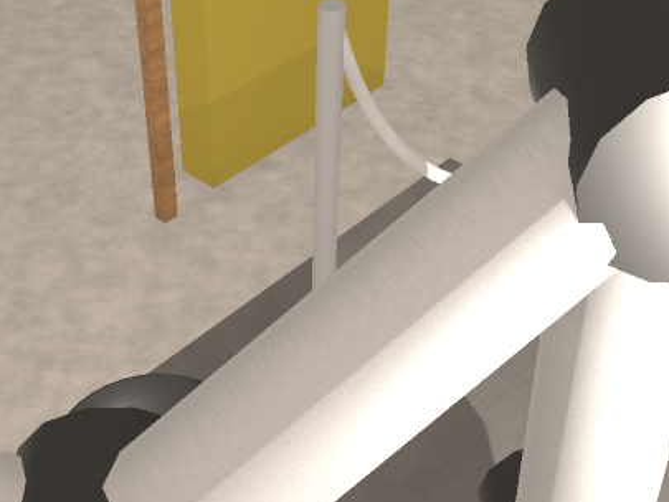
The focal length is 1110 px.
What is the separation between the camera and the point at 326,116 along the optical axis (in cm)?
85.5

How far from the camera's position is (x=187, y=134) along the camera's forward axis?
8.959 ft

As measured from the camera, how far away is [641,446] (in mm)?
609

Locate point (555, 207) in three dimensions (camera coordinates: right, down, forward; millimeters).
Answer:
(95, -19, 479)

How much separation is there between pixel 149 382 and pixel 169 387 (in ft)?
0.06

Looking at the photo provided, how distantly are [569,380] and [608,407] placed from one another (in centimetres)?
2.4

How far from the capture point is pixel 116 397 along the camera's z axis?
41.12 inches

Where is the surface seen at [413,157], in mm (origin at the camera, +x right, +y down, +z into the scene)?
(65, -76, 906)

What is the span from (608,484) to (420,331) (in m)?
0.21

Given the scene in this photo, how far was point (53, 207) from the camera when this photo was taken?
8.846 ft

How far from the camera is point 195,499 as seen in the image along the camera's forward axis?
0.49 meters

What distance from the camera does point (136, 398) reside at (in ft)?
3.45

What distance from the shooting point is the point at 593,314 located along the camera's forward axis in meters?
0.56

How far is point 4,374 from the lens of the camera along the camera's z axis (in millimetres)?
2267

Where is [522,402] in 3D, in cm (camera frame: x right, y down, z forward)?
(18.7, 15.0, 110.5)
